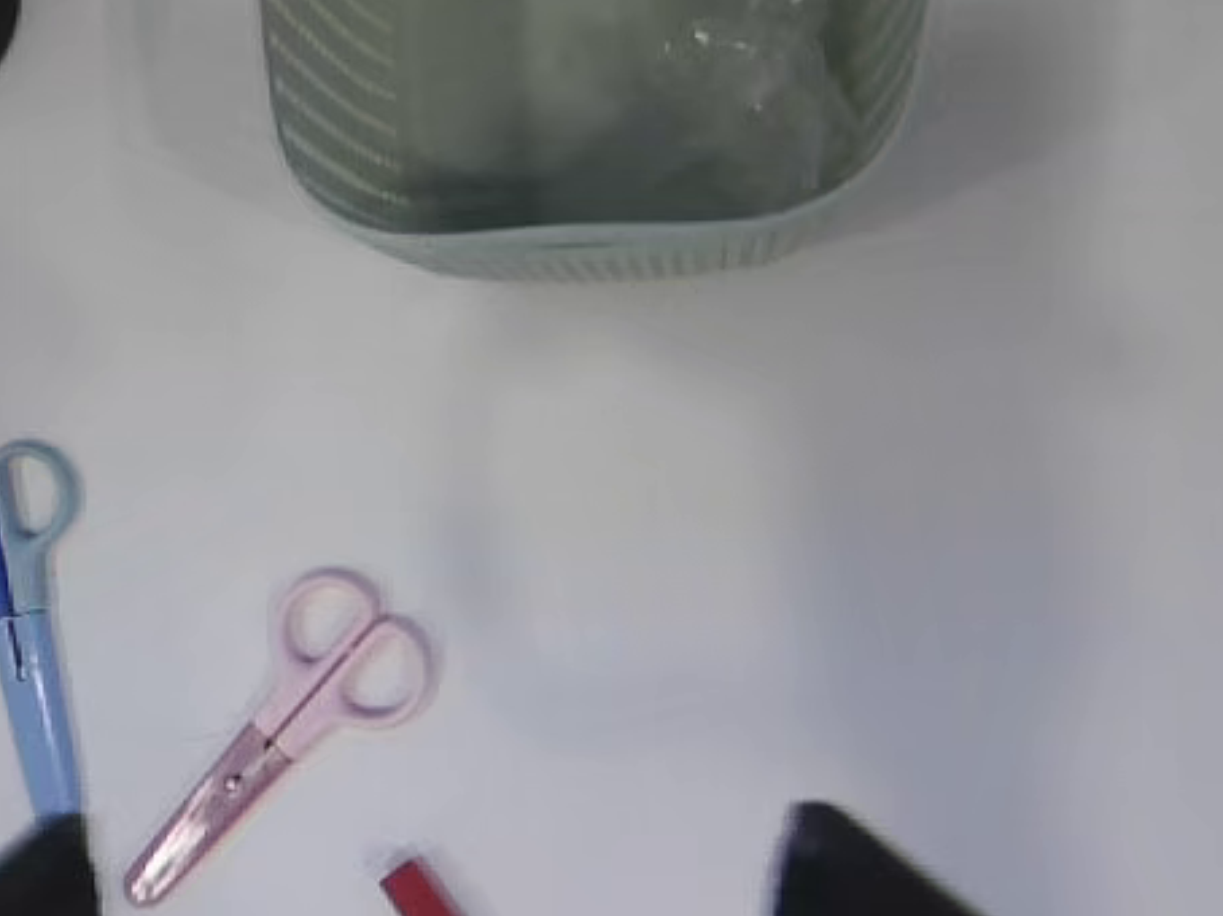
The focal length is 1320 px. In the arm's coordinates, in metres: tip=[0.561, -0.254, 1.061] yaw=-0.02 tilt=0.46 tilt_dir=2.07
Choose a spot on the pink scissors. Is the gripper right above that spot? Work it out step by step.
Pink scissors: at (284, 731)
Where the gripper would land: (636, 629)
Offset right in the picture ≈ -0.105 m
Offset up in the picture ≈ -0.032 m
Picture right, in the arm's axes = (cos(yaw), sin(yaw)) = (cos(-0.02), sin(-0.02)) = (1.000, -0.020)
Picture up, in the arm's axes = (-sin(yaw), cos(yaw)) = (0.020, 1.000)
Move = offset right × picture right + offset up × picture up = -0.105 × (1.000, -0.020) + (-0.032) × (0.020, 1.000) = (-0.106, -0.030) m
Goal = tip + move = (0.561, -0.254) + (-0.106, -0.030) = (0.455, -0.284) m
Distance to move = √((-0.106)² + (-0.030)²) = 0.110 m
Lined up (within 0.02 m)? 0.110 ≥ 0.02, so no
